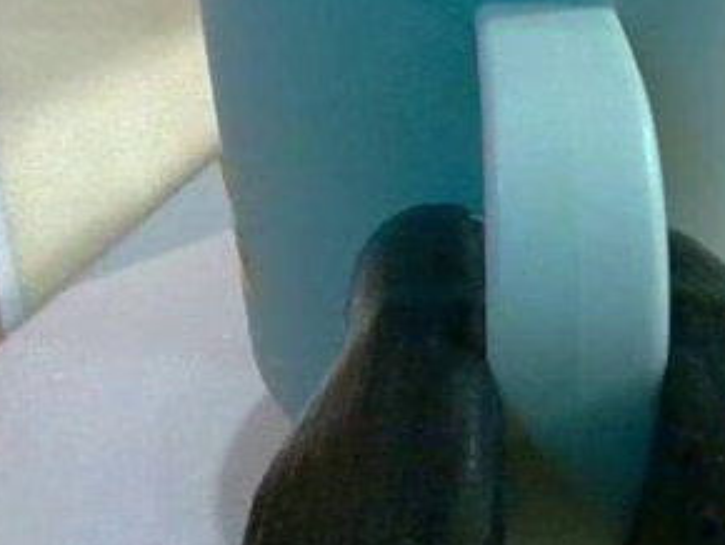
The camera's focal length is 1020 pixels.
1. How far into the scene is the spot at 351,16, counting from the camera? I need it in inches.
Somewhere near 4 inches.
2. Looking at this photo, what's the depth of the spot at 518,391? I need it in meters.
It's 0.07 meters away.
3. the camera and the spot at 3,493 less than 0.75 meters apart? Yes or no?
yes
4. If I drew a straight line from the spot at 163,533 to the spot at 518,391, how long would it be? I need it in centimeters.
About 29 centimeters, straight-line.
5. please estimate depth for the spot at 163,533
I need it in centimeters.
Close to 34 centimeters.
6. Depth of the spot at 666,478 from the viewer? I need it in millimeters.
It's about 65 millimeters away.
